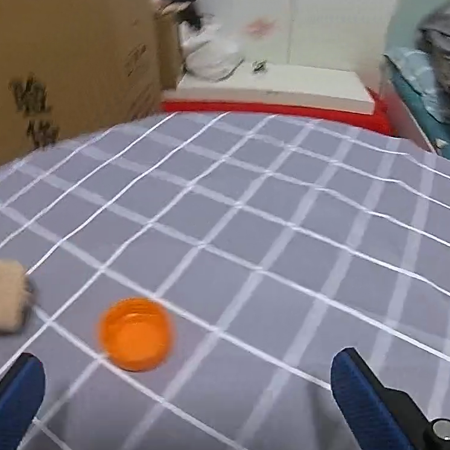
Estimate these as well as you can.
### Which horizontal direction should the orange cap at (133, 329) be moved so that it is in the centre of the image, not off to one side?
right

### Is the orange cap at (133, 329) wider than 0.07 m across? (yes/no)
No.

